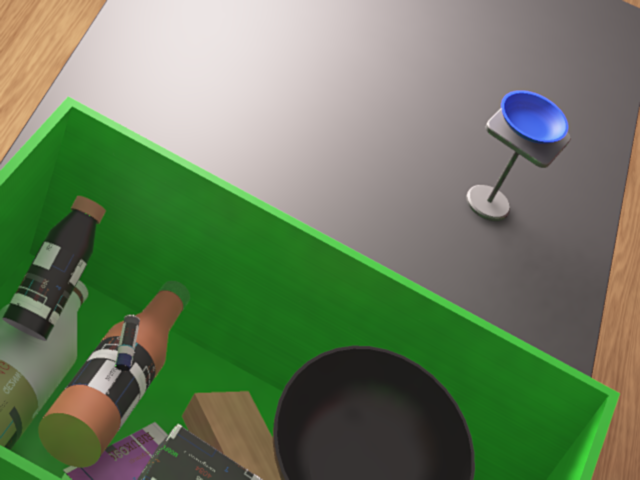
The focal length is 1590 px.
Query: Tell which is farther away: the bowl at <534, 117> or the battery at <127, 343>.
Result: The bowl
Query: Tell which is farther away: the spot at <189, 413> or the spot at <526, 117>.
Result: The spot at <526, 117>
Query: Tell which is farther away: the bottle at <55, 271> or the spot at <595, 376>.
Result: The spot at <595, 376>
Query: How far does the spot at <137, 215> lie from the point of view of this shot? (Unit: feet)
Result: About 5 ft
Query: Camera-to-spot at <487, 422> range? (Unit: feet)
Result: About 5 ft
